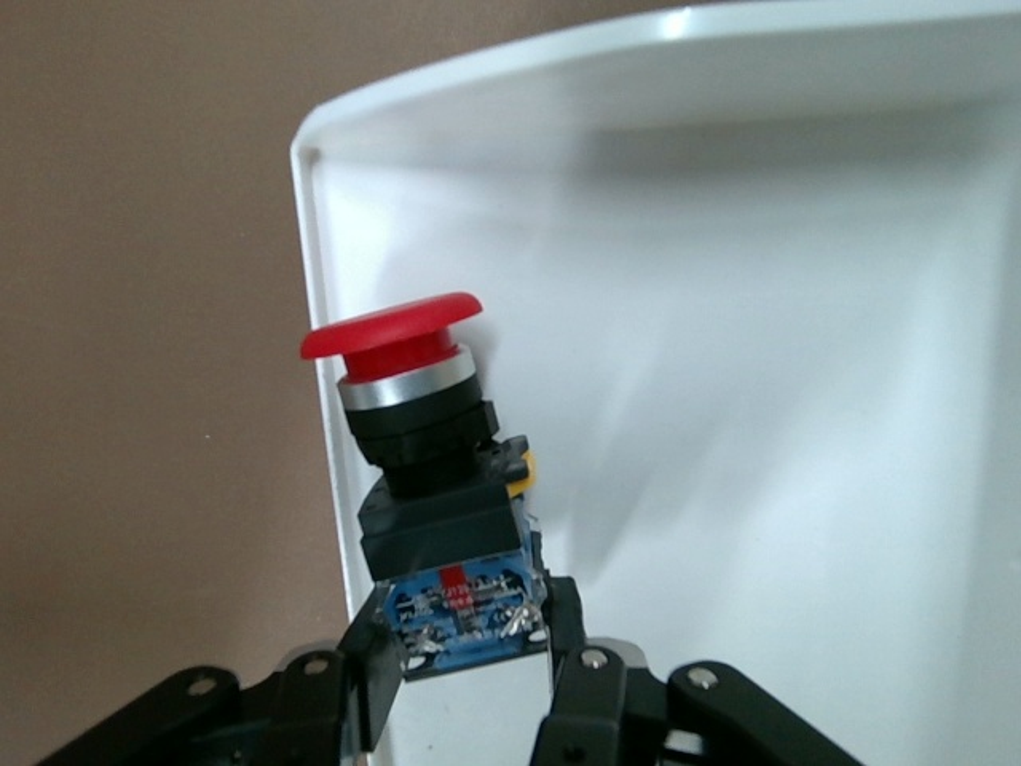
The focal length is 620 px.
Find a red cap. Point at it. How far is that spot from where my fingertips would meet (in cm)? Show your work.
Where the fingertips would meet: at (473, 610), depth ≈ 16.4 cm
Red cap: at (393, 331), depth ≈ 12.1 cm
Forward = object depth - fingertip depth = 12.1 - 16.4 = -4.3 cm
Right of the fingertips ≈ -1.3 cm
Down from the fingertips ≈ -7.0 cm
Total distance = √(forward² + right² + down²) = √((-4.3)² + (-1.3)² + (-7.0)²) = 8.3 cm
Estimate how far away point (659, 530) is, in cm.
23.6
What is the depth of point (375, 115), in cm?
13.4
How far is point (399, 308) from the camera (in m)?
0.129
